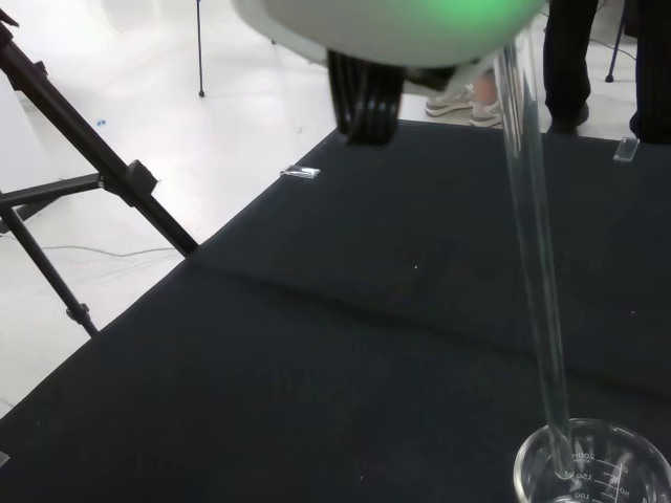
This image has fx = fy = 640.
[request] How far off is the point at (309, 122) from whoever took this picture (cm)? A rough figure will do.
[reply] 259 cm from the camera.
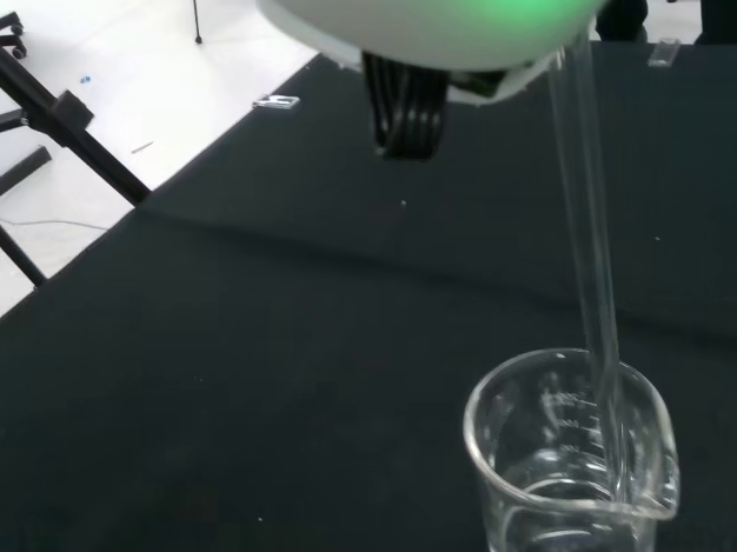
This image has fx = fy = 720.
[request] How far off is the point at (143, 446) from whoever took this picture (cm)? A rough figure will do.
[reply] 41 cm from the camera.
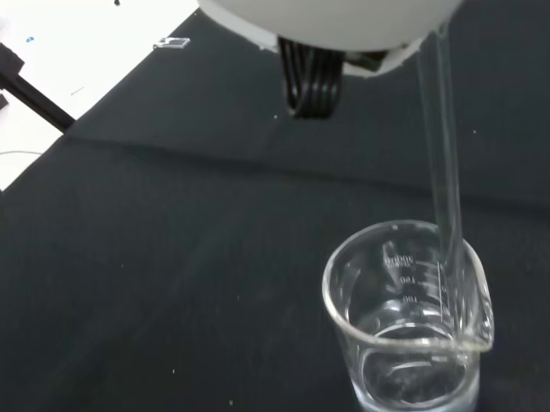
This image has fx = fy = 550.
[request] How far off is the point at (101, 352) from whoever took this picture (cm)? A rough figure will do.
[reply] 37 cm from the camera.
